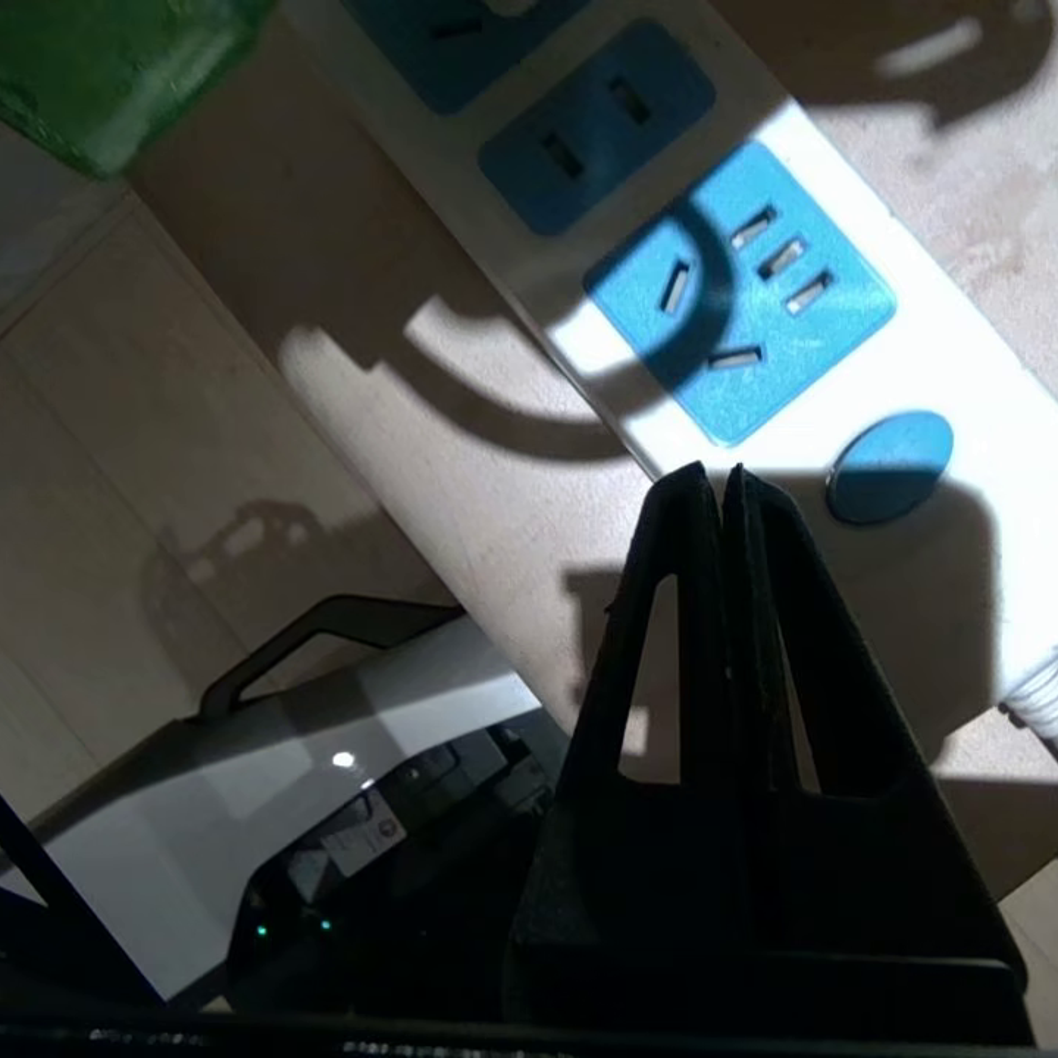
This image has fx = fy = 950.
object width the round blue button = 0.013 m
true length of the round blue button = 0.020 m
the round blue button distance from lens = 0.134 m
